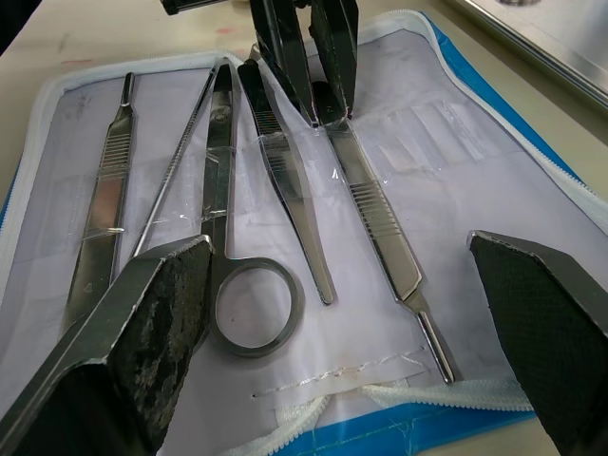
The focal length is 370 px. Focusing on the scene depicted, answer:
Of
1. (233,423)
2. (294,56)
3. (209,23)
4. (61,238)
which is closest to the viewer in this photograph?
(233,423)

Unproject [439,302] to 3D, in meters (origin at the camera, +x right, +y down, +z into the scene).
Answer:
(0.035, 0.020, 0.094)

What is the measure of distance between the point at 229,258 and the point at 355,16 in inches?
4.04

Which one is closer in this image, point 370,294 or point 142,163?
point 370,294

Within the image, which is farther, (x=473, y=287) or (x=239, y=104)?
(x=239, y=104)

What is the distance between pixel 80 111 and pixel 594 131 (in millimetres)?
191

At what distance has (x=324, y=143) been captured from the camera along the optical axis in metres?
0.129

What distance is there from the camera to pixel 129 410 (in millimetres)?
57

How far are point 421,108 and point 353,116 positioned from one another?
0.081ft

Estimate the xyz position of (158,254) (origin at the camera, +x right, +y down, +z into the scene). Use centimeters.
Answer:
(-3.2, 0.7, 8.2)

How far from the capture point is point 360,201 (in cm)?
11.3

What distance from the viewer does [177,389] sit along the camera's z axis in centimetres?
7.7

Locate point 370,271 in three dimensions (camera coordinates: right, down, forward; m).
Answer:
(0.018, 0.013, 0.100)

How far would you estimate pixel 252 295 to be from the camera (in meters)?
0.099

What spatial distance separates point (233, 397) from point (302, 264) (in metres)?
0.038

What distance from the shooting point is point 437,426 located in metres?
0.078

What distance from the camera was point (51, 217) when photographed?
0.113 m

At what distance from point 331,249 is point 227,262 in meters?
0.029

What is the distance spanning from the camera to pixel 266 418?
8.1 cm

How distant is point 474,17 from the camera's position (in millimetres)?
178

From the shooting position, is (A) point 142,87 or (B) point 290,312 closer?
(B) point 290,312

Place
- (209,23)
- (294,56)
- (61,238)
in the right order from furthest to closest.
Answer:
(209,23), (294,56), (61,238)

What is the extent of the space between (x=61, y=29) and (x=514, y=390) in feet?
0.878
